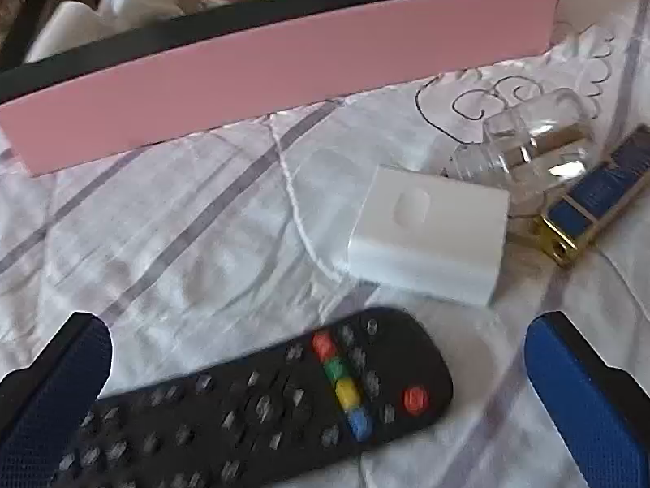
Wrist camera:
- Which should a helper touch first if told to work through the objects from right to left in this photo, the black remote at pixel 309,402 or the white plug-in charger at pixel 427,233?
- the white plug-in charger
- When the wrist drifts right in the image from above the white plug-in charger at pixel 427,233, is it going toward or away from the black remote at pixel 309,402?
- away from
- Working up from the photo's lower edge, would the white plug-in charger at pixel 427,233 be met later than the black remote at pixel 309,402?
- yes
